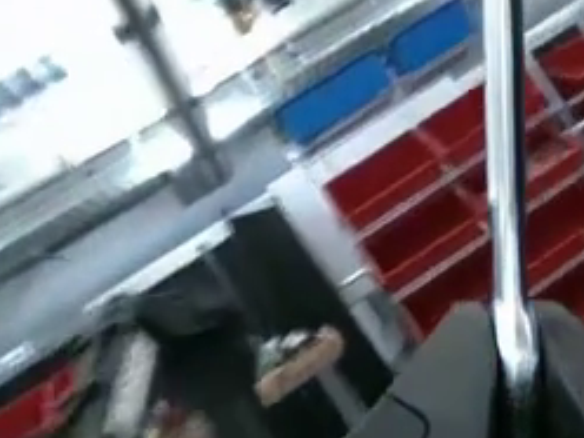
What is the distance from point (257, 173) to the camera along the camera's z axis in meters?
4.458

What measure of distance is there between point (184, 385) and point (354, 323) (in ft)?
10.830

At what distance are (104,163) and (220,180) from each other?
0.638m

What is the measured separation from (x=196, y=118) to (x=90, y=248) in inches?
40.18

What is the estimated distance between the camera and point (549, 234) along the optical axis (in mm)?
3400

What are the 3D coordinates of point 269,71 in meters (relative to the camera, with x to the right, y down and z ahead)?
(-0.103, -0.802, 4.201)

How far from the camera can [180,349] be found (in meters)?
0.601

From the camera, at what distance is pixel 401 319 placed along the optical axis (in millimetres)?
3576

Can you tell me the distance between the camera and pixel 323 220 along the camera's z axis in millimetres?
4054

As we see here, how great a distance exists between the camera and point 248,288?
4048mm

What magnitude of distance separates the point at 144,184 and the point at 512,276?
14.797ft

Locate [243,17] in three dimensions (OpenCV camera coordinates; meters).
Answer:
(-0.243, -1.099, 4.224)

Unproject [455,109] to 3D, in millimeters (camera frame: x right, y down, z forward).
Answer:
(799, -533, 3611)

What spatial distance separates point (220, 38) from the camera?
4.208 meters

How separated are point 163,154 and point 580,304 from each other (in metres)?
2.445

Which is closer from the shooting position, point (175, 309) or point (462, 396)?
point (462, 396)

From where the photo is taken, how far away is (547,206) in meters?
3.433

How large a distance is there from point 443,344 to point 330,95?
12.085 feet

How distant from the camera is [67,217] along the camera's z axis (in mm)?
4587
